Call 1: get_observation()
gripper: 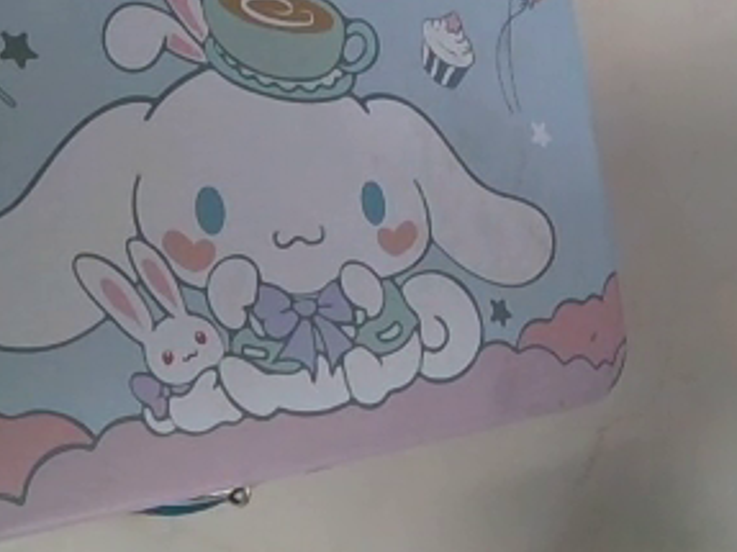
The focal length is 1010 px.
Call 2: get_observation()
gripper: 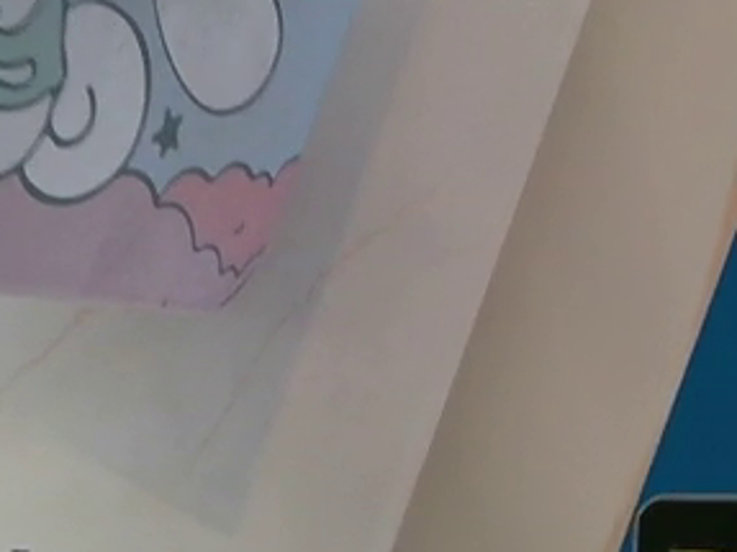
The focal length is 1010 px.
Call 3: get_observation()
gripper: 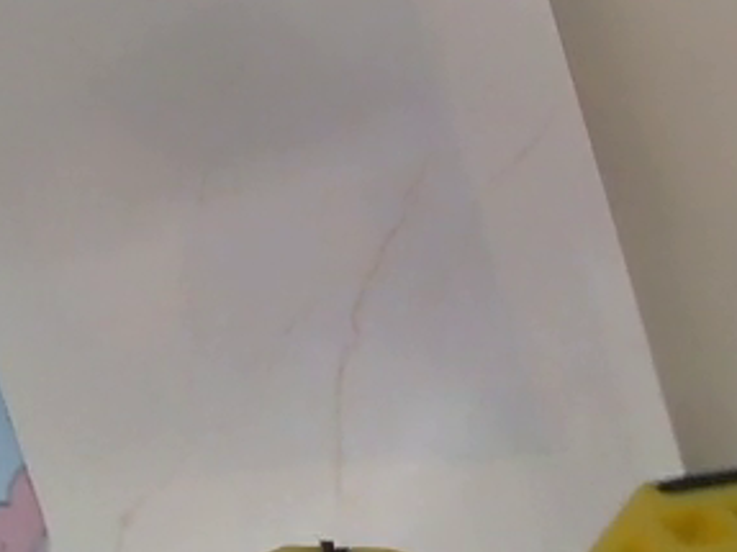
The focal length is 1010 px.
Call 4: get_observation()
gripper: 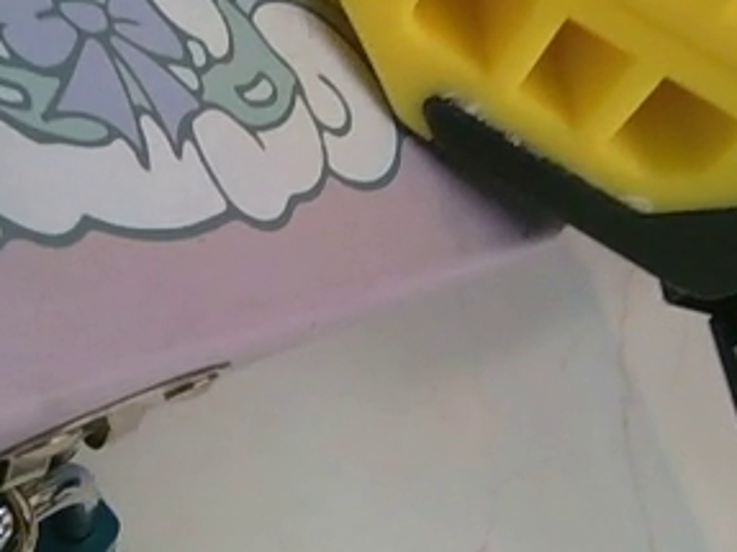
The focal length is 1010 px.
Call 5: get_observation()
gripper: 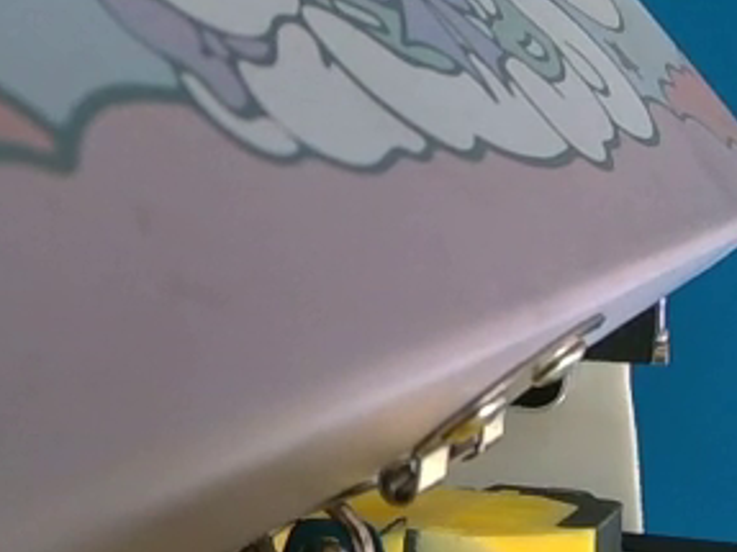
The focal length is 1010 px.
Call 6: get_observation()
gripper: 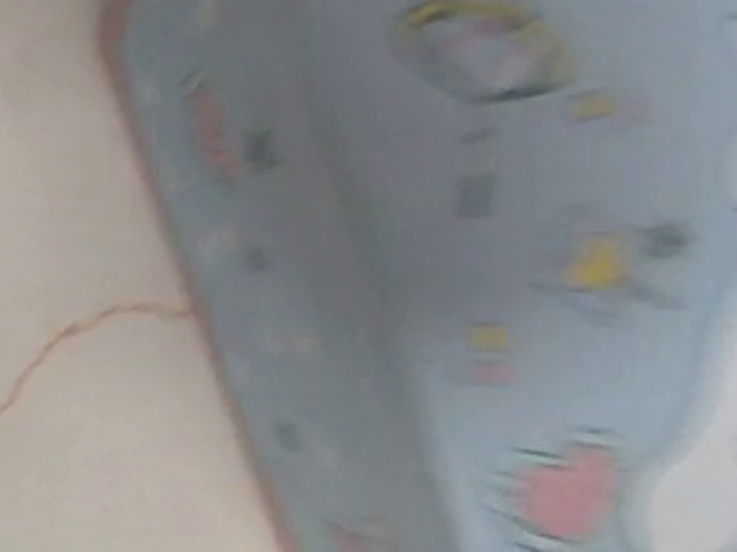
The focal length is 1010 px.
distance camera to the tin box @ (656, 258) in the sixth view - 131 millimetres.
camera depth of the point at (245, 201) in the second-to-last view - 63 millimetres.
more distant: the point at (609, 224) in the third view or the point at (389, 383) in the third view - The point at (609, 224) in the third view.
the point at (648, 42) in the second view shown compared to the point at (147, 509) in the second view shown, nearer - The point at (147, 509) in the second view shown.
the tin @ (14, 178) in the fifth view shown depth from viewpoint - 52 millimetres.
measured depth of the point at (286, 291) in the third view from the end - 85 millimetres.
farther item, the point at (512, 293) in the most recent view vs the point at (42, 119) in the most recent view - The point at (42, 119) in the most recent view.
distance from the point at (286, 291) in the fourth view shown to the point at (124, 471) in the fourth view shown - 86 millimetres.
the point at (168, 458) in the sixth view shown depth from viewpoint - 180 millimetres.
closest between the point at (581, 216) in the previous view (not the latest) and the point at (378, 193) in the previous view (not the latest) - The point at (378, 193) in the previous view (not the latest).
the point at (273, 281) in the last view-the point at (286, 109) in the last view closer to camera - The point at (286, 109) in the last view.
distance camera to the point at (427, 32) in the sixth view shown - 111 millimetres.
